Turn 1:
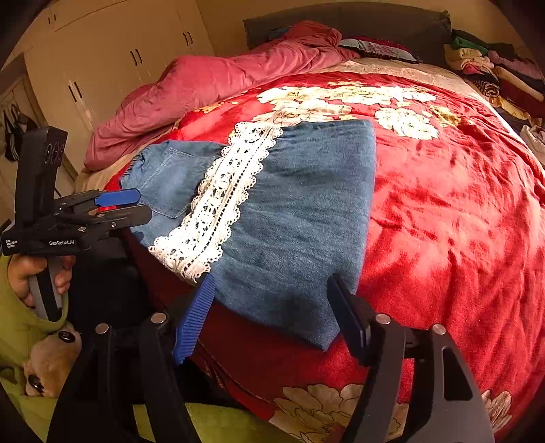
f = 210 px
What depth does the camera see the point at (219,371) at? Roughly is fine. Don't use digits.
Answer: Seventeen centimetres
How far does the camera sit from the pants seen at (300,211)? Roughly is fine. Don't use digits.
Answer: Seventeen centimetres
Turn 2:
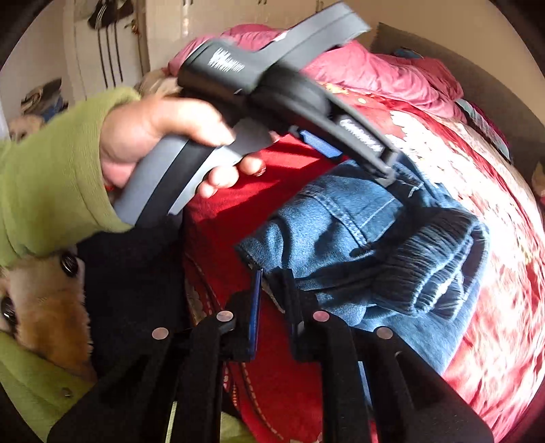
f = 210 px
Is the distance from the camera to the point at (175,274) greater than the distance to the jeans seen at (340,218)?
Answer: Yes
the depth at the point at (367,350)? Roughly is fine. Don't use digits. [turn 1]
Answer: Six centimetres
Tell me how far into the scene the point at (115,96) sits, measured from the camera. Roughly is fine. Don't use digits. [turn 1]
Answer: One hundred forty-four centimetres
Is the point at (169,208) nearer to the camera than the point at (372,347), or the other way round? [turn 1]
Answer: The point at (372,347)
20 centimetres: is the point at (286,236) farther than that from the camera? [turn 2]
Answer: No
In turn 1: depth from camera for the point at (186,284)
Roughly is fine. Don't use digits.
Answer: Eighteen centimetres
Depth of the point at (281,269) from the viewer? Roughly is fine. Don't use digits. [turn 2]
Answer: Twelve centimetres
